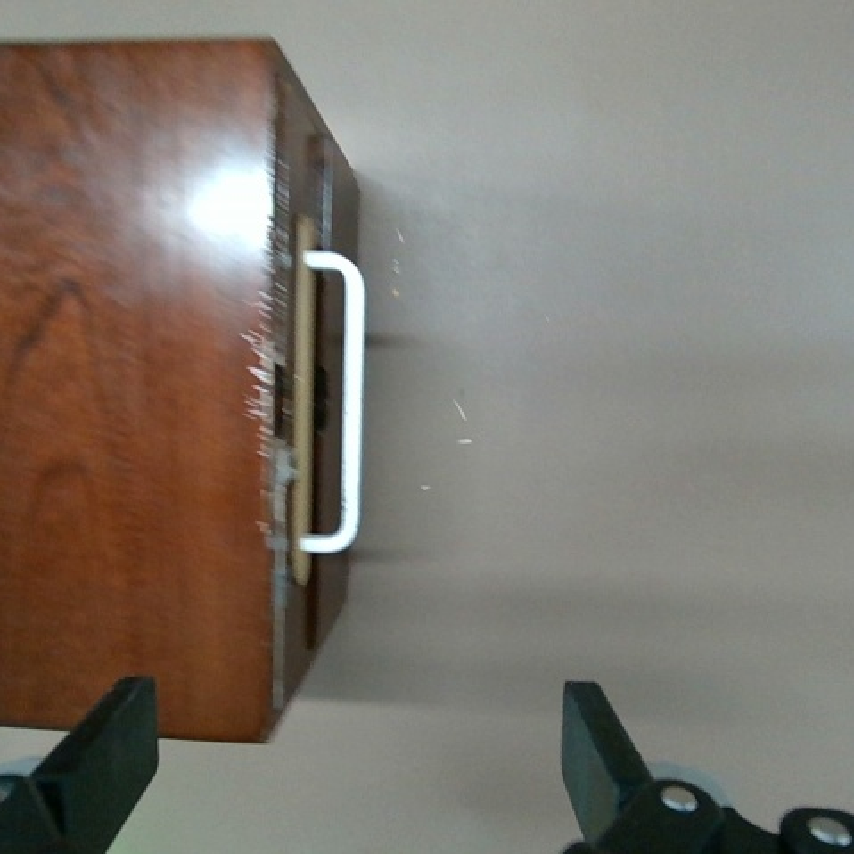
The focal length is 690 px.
wrist cam up-down from the gripper axis to the white handle seen at (x=318, y=259) = 13.9 centimetres up.
the white handle seen at (x=318, y=259) along-axis offset from the gripper tips = 22.3 centimetres.
end effector lateral offset to the white handle seen at (x=318, y=259) = 3.7 centimetres to the left.
